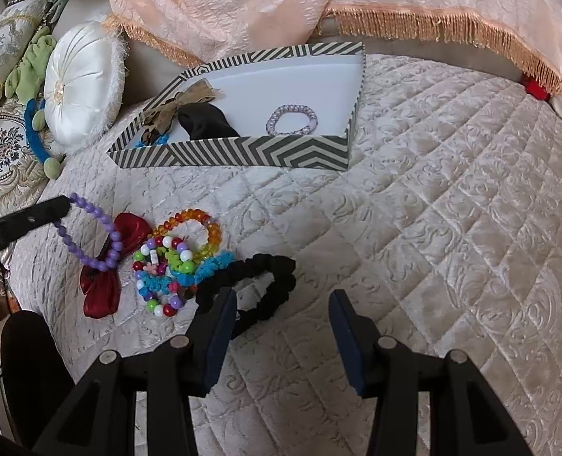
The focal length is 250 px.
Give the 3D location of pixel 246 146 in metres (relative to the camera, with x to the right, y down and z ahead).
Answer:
(-0.029, -0.069, 0.200)

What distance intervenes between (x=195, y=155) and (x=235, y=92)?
156mm

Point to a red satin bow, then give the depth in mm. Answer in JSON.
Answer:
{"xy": [100, 277], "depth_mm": 184}

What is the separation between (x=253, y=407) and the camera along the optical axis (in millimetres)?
114

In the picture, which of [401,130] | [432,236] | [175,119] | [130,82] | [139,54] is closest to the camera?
[432,236]

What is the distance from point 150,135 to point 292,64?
0.235 meters

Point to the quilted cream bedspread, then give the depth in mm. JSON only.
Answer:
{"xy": [434, 236], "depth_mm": 143}

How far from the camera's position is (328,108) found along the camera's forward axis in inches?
9.41

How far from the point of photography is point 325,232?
0.169m

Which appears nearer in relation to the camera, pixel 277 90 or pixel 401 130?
pixel 401 130

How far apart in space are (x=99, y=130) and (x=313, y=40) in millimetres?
502

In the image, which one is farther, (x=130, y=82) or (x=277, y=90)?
(x=130, y=82)

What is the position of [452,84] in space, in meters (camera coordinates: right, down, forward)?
(0.222, -0.187, 0.224)

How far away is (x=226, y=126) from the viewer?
0.221 meters

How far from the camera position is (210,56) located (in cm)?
37.7

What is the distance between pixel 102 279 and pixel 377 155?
0.271 metres

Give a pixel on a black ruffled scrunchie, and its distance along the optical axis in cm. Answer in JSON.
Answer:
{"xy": [259, 281], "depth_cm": 16.1}

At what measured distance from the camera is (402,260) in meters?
0.142

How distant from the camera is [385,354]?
0.070m

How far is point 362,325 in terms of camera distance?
0.088 m
